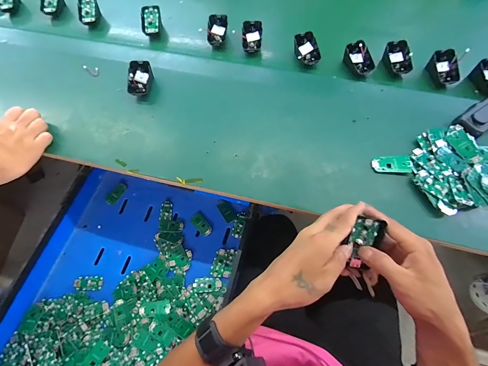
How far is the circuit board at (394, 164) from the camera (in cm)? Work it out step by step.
Opposite edges: (370, 164), (412, 164)
Real size ≈ 7.4 cm
Size in the image = 412 − 370 = 42 px
Focal length ≈ 260 px
Depth = focal length × real size ÷ size in the image = 260 × 7.4 ÷ 42 = 45.8 cm
